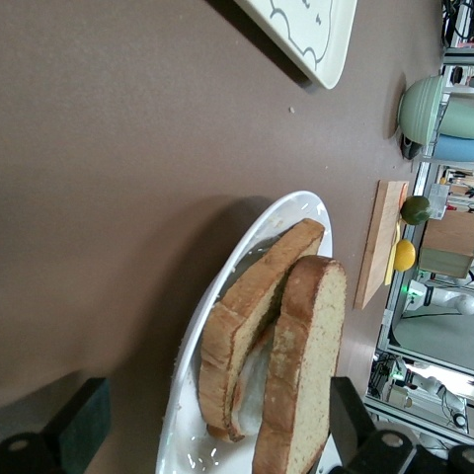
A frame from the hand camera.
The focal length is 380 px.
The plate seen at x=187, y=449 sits 3.3 in from the gripper's fingertips.
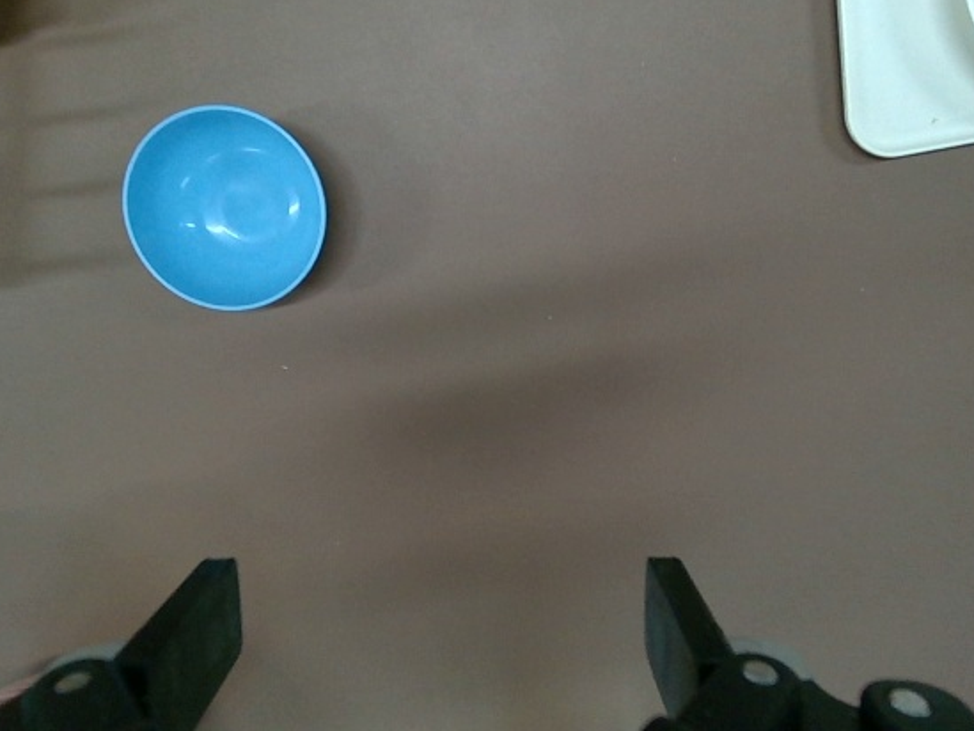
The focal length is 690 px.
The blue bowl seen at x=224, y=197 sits 15.6 in from the gripper's fingertips.
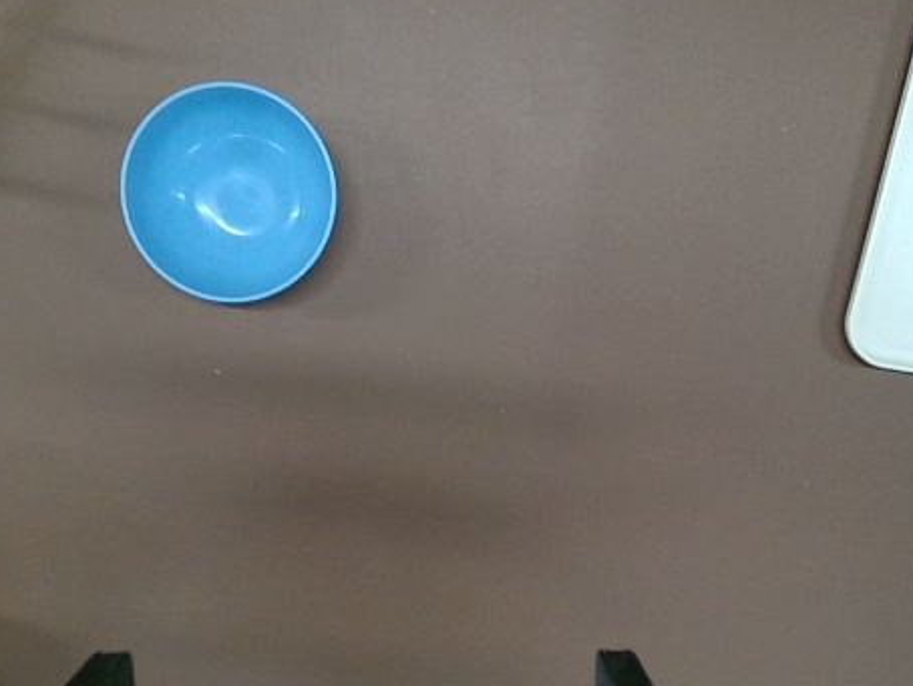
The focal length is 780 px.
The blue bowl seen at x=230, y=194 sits 16.5 in from the gripper's fingertips.
